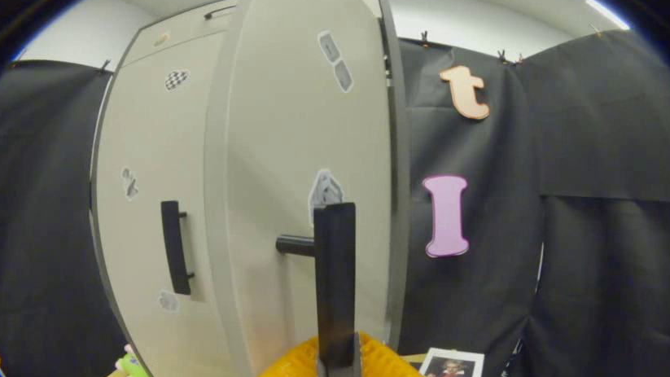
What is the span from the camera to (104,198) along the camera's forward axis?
20.0 cm

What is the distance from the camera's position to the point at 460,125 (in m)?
0.770

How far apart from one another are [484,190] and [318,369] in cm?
81.5

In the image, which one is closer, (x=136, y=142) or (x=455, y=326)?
(x=136, y=142)

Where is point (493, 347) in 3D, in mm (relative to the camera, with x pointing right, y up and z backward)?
(605, -604, -689)

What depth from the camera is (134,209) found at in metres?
0.193

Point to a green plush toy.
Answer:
(133,368)

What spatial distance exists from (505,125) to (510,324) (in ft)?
2.609

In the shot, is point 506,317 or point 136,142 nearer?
point 136,142

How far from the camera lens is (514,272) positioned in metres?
0.724

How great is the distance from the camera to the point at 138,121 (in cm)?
19.0

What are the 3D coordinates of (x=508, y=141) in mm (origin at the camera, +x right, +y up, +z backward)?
(577, 224, -771)

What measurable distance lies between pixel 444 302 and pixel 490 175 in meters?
0.476

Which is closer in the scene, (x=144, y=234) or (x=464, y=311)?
(x=144, y=234)

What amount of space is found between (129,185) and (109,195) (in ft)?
0.119

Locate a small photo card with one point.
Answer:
(452, 372)

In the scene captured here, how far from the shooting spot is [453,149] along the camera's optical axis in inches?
29.86

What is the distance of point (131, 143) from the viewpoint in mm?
193

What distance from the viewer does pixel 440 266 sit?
0.709 metres
